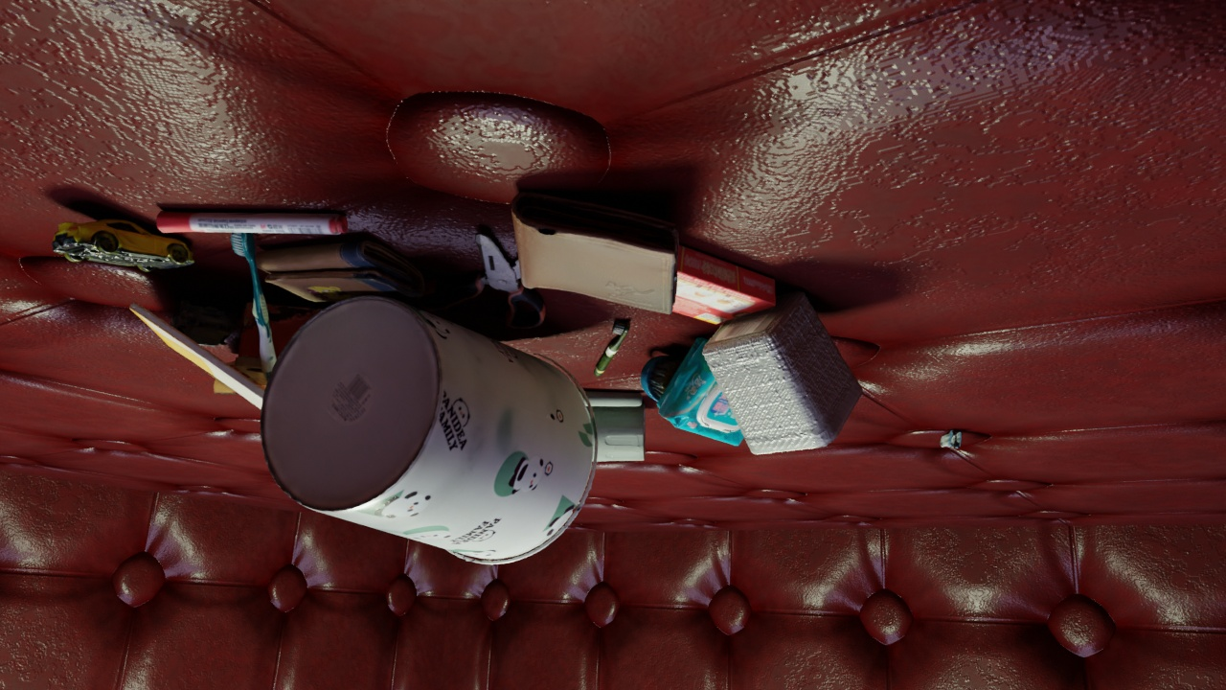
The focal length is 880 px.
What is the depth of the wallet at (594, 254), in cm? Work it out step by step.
Edges: (514, 234), (676, 266)
Real span across the line of sight: about 12.1 cm
Span in pixels = sqrt((676 - 514)^2 + (266 - 234)^2) = 165 px
Distance from the camera = focal length * real span / span in pixels = 880 * 12.1 / 165 = 64.5 cm
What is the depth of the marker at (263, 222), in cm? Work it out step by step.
Edges: (155, 222), (347, 224)
Real span across the line of sight: about 14.5 cm
Span in pixels = sqrt((347 - 155)^2 + (224 - 222)^2) = 192 px
Distance from the camera = focal length * real span / span in pixels = 880 * 14.5 / 192 = 66.5 cm
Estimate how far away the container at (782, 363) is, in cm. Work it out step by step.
Edges: (755, 312), (821, 447)
Real span across the line of sight: about 13.4 cm
Span in pixels = sqrt((821 - 755)^2 + (447 - 312)^2) = 150 px
Distance from the camera = focal length * real span / span in pixels = 880 * 13.4 / 150 = 78.6 cm
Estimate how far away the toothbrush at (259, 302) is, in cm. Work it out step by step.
Edges: (240, 232), (267, 376)
Real span across the line of sight: about 12.5 cm
Span in pixels = sqrt((267 - 240)^2 + (376 - 232)^2) = 147 px
Distance from the camera = focal length * real span / span in pixels = 880 * 12.5 / 147 = 74.8 cm
